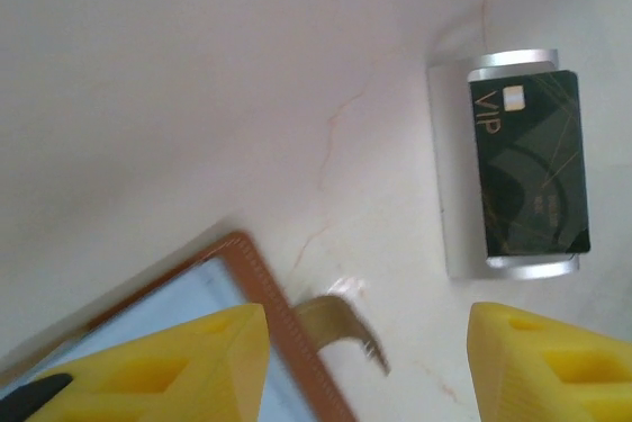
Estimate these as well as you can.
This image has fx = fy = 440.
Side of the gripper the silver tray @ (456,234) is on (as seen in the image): right
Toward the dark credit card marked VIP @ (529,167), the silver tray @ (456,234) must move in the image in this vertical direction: up.
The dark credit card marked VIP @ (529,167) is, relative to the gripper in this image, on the right.
